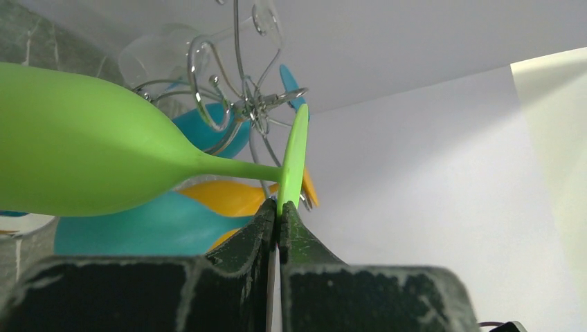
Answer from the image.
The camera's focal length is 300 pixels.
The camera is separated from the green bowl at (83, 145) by thirteen centimetres.
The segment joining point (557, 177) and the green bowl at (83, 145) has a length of one hundred one centimetres.
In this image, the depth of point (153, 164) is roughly fifteen centimetres.
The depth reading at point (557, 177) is seventy-seven centimetres.
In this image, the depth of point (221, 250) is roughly eight centimetres.
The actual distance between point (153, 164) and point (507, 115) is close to ninety-four centimetres.
